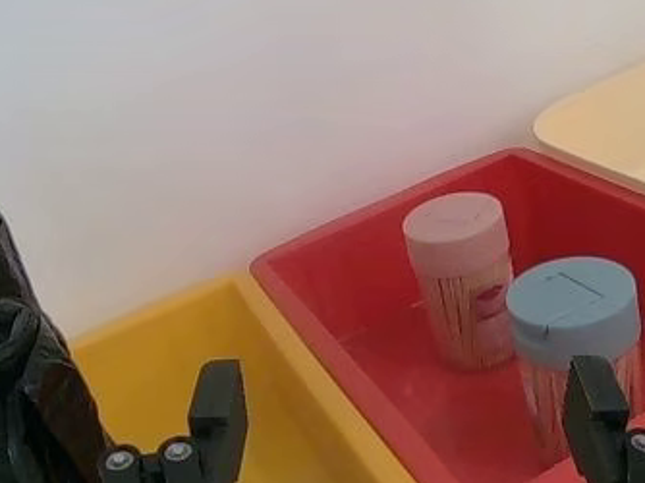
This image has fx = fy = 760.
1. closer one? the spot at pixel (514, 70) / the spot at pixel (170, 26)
spot at pixel (170, 26)
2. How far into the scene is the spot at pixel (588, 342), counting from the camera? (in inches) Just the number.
11.0
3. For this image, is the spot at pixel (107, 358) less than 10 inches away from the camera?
no
